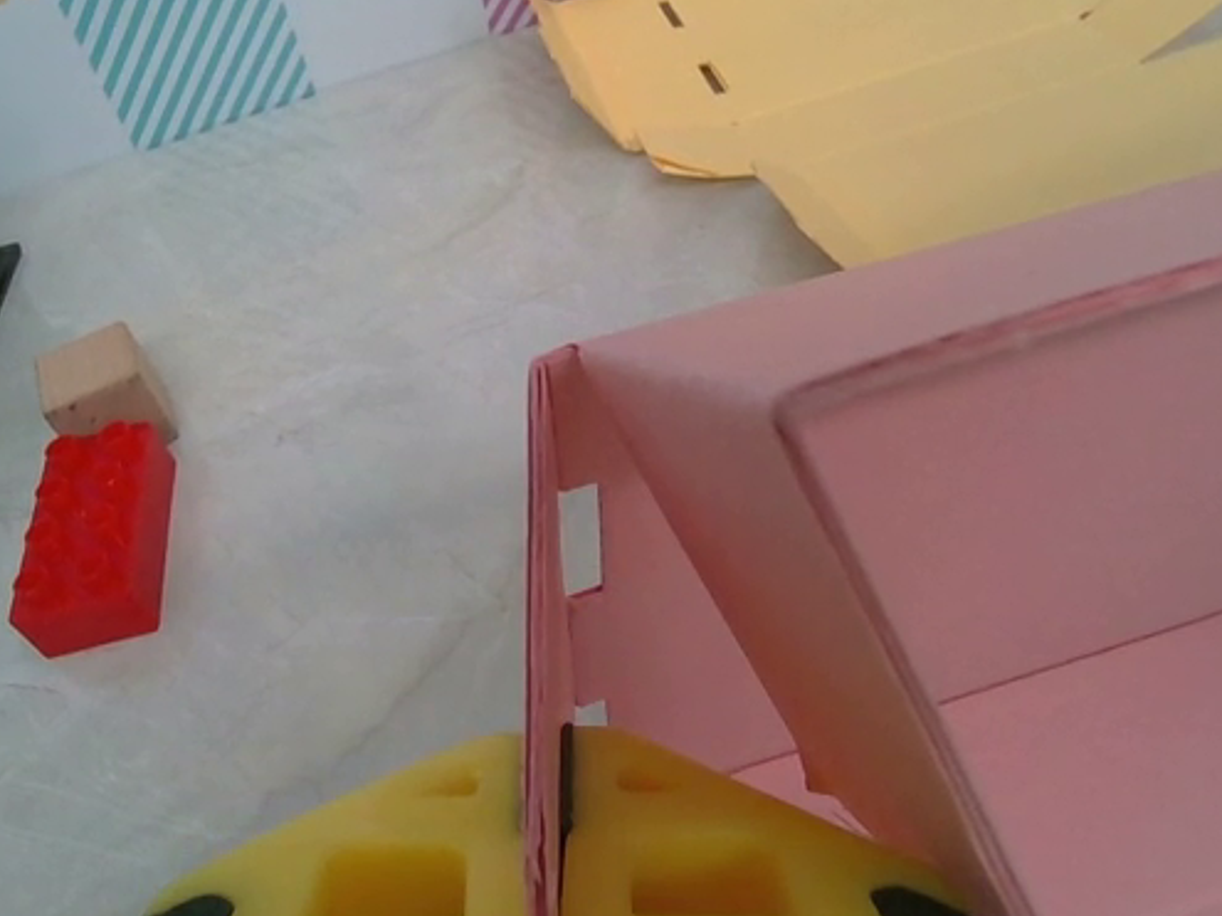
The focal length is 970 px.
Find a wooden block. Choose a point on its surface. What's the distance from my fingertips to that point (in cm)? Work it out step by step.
Where the fingertips would meet: pixel (547, 789), depth ≈ 9.3 cm
Wooden block: pixel (95, 381), depth ≈ 28.8 cm
Ahead = object depth - fingertip depth = 28.8 - 9.3 = 19.5 cm
Right of the fingertips ≈ -13.3 cm
Down from the fingertips ≈ -4.8 cm
Total distance = √(ahead² + right² + down²) = √(19.5² + (-13.3)² + (-4.8)²) = 24.1 cm
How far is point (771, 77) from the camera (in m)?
0.39
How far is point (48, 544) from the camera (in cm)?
25.7
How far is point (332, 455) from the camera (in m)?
0.29
